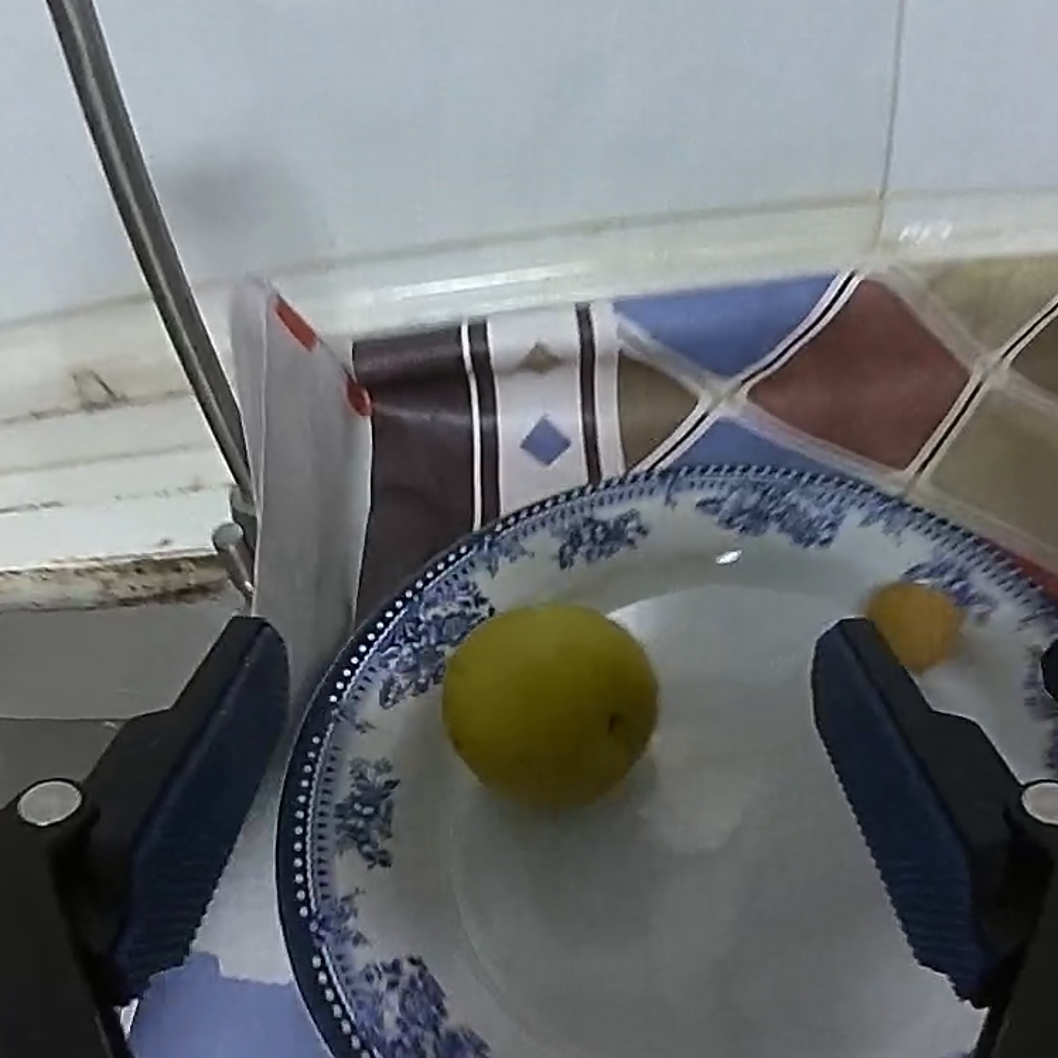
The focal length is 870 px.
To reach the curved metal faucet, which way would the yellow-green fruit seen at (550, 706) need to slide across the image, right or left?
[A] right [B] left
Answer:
B
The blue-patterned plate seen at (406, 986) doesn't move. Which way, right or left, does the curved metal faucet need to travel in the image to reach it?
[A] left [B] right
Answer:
B
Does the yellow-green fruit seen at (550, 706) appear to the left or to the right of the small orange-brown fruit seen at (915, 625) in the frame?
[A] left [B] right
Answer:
A
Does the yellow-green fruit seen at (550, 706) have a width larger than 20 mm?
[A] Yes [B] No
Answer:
A
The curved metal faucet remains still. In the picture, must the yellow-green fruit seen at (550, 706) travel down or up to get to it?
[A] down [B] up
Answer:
B
